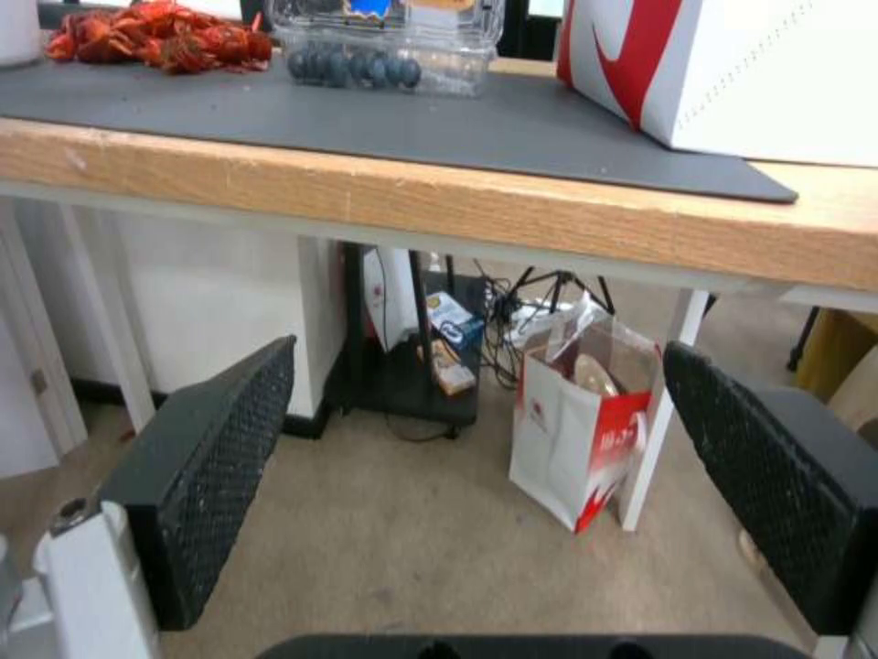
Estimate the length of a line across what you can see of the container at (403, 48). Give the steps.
Real size ≈ 18.8 cm
Endpoints: (283, 48), (495, 48)
Apparent size = 495 - 283 = 212 px
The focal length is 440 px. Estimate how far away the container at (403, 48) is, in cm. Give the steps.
Depth = focal length · real size / apparent size = 440 · 18.8 / 212 = 39.0 cm
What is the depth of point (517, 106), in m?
0.384
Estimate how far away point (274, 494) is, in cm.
112.3
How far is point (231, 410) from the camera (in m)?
0.081
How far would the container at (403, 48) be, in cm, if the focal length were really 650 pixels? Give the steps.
Depth = focal length · real size / apparent size = 650 · 18.8 / 212 = 57.6 cm
